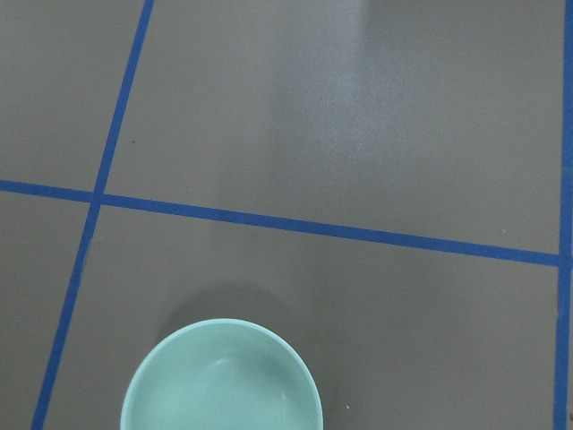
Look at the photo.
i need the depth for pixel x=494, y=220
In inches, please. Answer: Approximately 13.6 in.
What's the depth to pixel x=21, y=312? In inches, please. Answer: Roughly 14.0 in.
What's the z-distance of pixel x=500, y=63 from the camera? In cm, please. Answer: Depth: 37.4 cm.
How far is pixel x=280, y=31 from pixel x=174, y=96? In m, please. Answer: I get 0.118 m.
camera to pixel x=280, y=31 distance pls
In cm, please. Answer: 39.4 cm, roughly.
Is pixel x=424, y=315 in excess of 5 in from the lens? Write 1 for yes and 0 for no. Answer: 1
